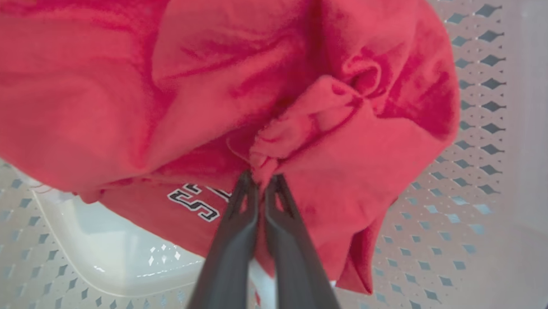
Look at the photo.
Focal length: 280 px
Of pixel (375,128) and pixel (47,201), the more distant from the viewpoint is pixel (47,201).
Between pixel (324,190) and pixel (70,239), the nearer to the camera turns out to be pixel (324,190).
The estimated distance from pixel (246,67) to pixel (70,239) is 0.173 m.
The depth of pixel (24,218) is 0.150 m.
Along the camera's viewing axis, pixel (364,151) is 0.094 m out.
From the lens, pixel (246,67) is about 0.100 m away.
